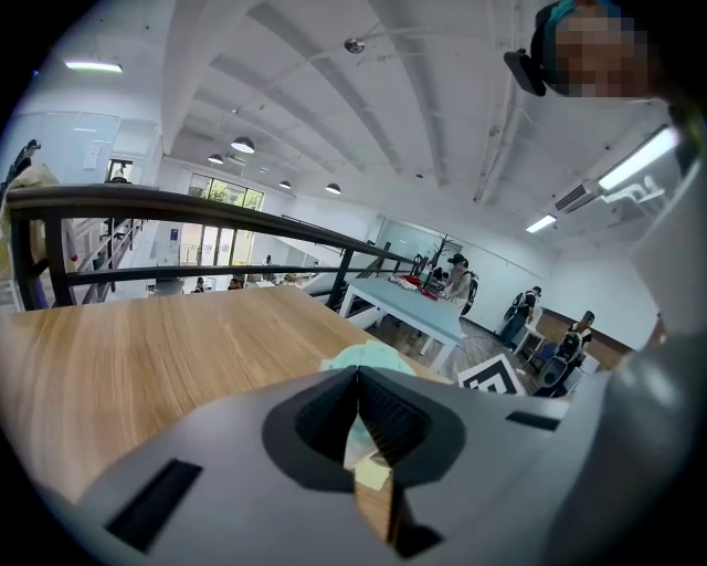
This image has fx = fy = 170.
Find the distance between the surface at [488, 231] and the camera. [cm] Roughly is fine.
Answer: Estimated at 383 centimetres.
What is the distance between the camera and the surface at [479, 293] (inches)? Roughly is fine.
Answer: About 164 inches from the camera.
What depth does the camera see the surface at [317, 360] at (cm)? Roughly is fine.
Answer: About 35 centimetres.
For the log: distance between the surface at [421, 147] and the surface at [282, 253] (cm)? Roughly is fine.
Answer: Approximately 671 centimetres.
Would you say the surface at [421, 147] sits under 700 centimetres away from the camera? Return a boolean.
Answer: True
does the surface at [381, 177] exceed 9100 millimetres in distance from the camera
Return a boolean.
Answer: False
